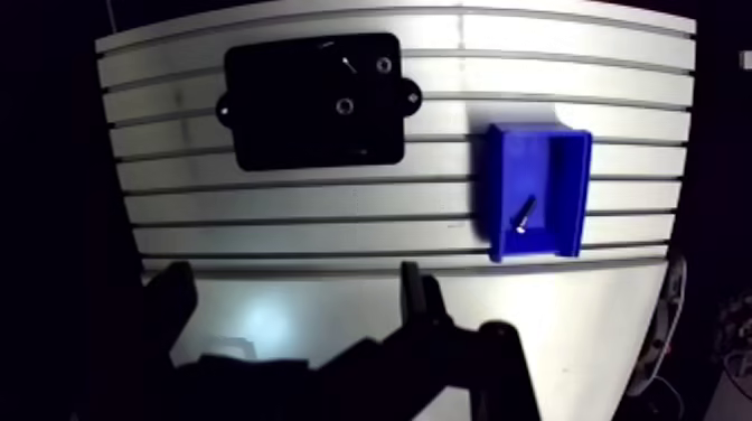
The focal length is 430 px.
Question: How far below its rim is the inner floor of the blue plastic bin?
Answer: 7 centimetres

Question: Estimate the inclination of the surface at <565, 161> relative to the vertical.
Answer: 8°

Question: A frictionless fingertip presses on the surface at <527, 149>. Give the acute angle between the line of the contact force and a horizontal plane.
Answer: 89°

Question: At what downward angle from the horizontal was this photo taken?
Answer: 68°

